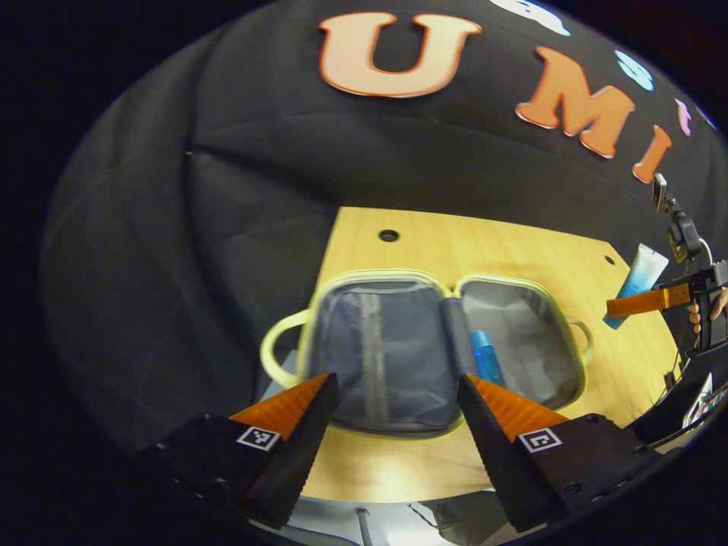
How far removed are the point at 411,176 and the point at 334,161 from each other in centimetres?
19.1

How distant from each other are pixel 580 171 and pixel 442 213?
1.344 ft

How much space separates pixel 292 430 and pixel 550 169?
2.269ft

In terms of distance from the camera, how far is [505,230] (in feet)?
1.811

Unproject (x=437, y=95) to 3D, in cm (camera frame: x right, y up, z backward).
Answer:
(13.1, 42.4, -35.8)

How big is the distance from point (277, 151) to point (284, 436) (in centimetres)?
59.3

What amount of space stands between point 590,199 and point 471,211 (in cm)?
35.9

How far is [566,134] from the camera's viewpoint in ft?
1.057

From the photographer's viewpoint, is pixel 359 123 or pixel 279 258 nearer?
pixel 359 123

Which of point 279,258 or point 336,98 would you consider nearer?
point 336,98

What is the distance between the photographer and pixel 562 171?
1.302 ft

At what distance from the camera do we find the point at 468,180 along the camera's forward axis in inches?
20.87

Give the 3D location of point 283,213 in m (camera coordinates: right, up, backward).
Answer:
(-0.217, 0.176, -0.600)

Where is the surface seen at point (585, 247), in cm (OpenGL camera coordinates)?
(64.6, 9.3, -49.2)

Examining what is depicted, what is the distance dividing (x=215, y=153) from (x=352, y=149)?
0.350 meters

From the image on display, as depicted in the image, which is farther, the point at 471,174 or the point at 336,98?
the point at 471,174

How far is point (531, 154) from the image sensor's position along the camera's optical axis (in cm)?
41.6

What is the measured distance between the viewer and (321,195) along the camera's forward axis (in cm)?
58.3

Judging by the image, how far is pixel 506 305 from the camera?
32.7cm

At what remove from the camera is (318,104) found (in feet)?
1.263

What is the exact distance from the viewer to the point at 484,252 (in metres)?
0.482
